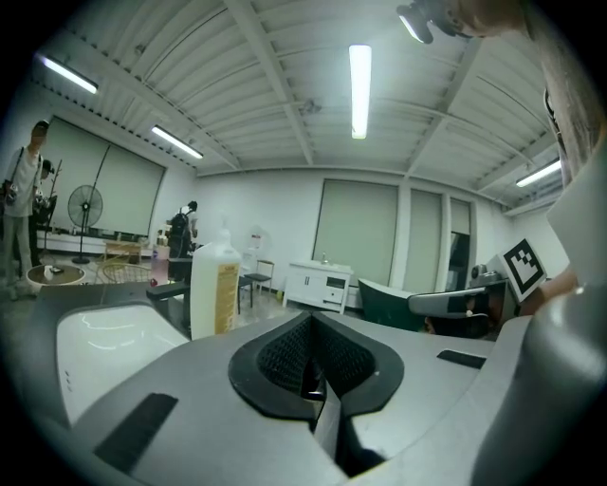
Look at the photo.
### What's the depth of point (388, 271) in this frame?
2.58 metres.

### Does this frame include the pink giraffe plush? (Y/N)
N.

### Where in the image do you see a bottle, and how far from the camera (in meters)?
(215, 289), 0.23 metres

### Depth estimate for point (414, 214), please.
2.53 metres.

